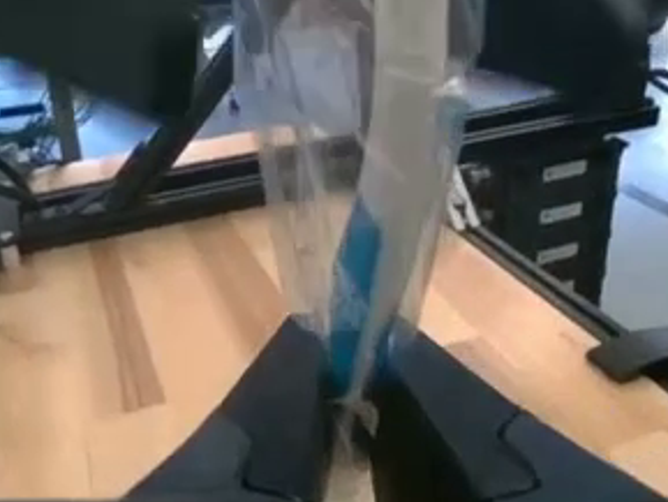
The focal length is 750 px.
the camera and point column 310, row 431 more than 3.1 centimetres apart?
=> Yes.
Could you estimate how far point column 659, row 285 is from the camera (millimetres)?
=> 2084
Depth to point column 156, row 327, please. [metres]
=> 0.453
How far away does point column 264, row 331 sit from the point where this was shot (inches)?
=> 17.4
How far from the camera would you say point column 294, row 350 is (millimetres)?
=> 91
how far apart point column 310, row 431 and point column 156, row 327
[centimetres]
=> 39.9
